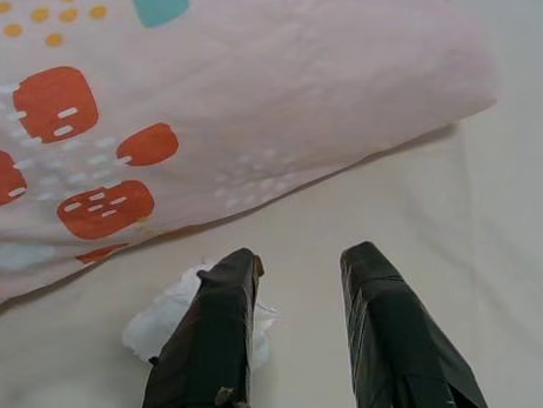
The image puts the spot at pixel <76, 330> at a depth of 28.7cm.
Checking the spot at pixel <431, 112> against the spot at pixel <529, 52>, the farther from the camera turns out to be the spot at pixel <529, 52>.
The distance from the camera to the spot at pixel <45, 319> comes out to 29.1cm.
